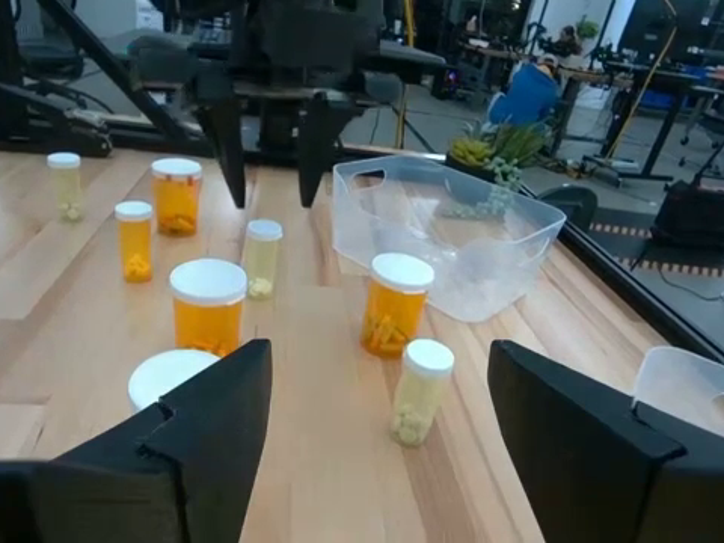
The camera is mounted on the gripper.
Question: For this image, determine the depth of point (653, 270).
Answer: approximately 235.4 cm

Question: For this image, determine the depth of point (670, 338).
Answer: approximately 43.9 cm

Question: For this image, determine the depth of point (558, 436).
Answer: approximately 7.9 cm

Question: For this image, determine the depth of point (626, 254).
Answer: approximately 247.4 cm

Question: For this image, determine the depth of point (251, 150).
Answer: approximately 69.5 cm

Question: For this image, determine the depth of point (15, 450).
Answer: approximately 25.1 cm

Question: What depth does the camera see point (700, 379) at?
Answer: approximately 27.4 cm

